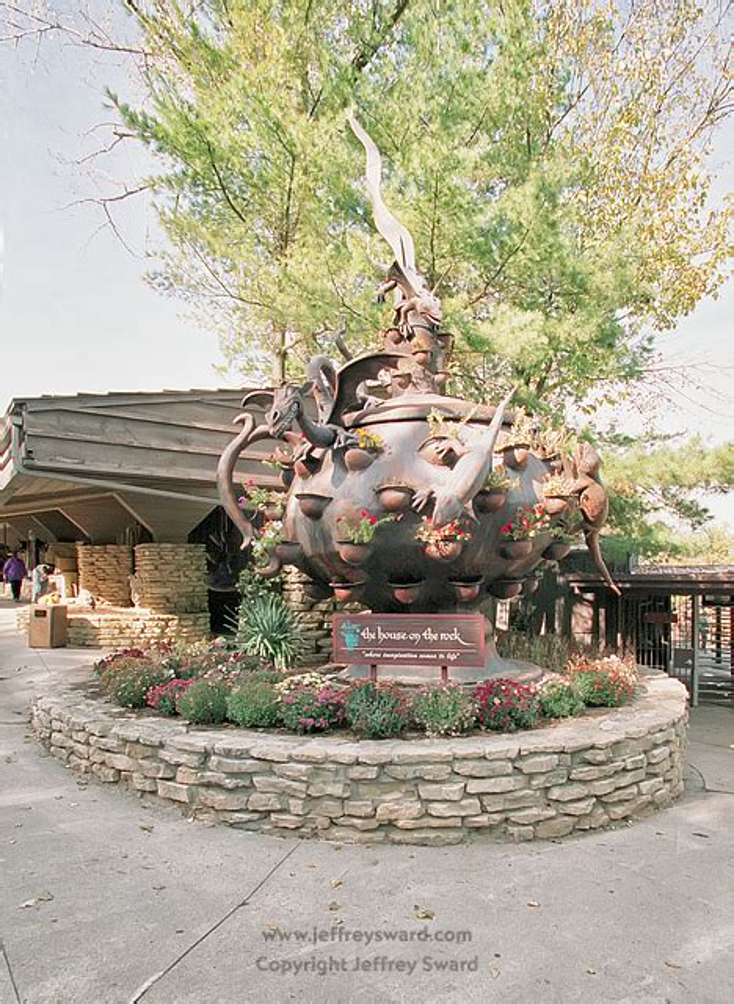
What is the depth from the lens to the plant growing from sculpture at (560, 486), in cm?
718.0
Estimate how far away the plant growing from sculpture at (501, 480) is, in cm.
664.1
